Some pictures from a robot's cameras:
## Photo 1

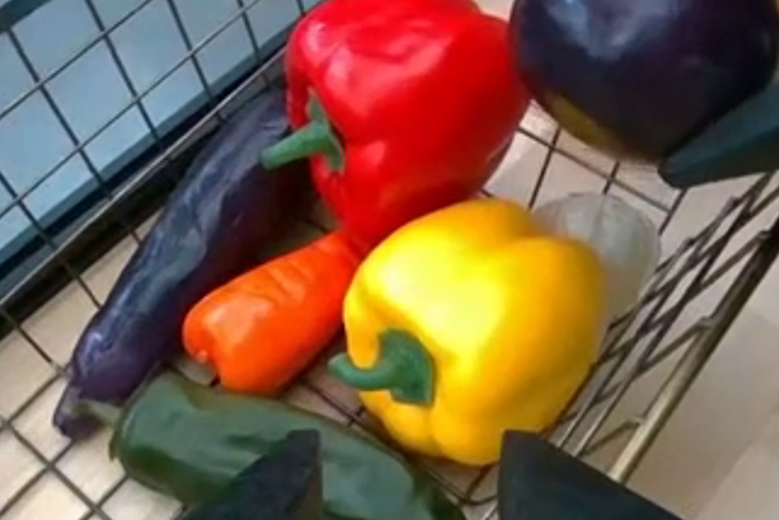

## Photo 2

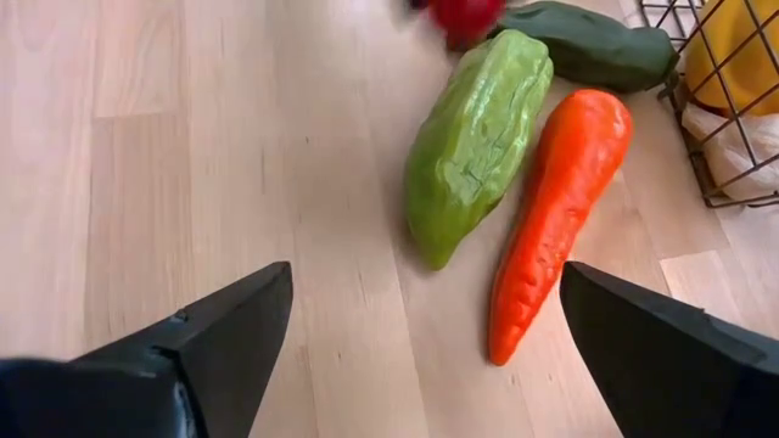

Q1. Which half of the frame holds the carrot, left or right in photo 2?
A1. right

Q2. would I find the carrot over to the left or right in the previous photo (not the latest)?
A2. left

